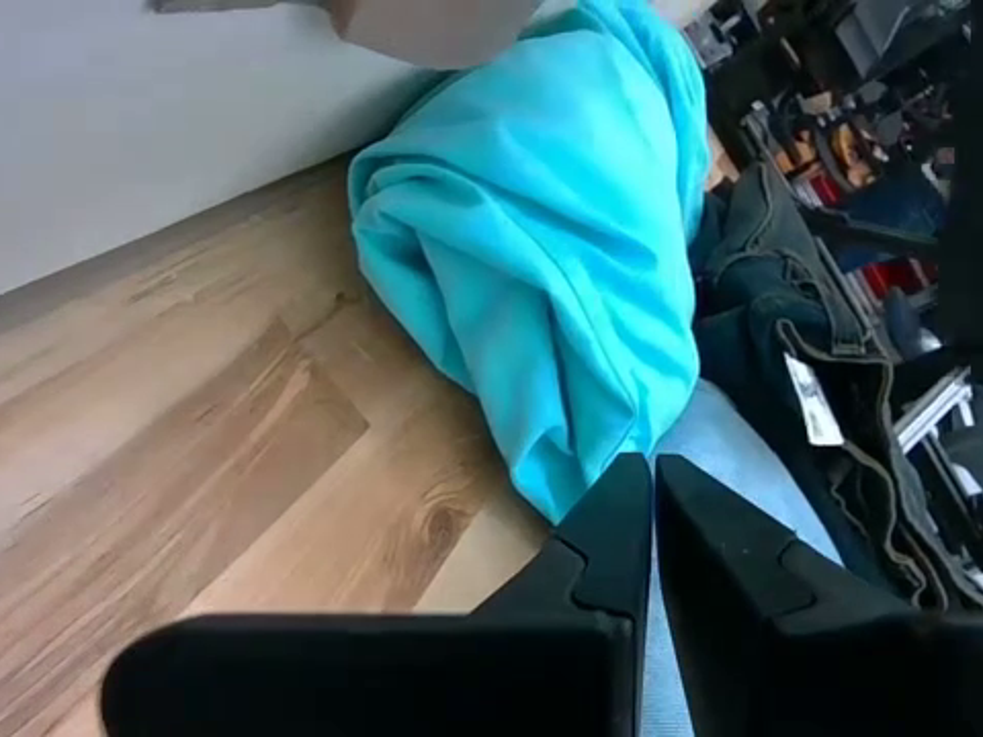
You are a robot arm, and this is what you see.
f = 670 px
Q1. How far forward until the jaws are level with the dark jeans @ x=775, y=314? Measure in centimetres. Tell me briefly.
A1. 12.3 centimeters in the pointing direction.

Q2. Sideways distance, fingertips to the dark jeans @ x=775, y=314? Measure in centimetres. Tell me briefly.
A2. Probably 5.5 centimeters to the right.

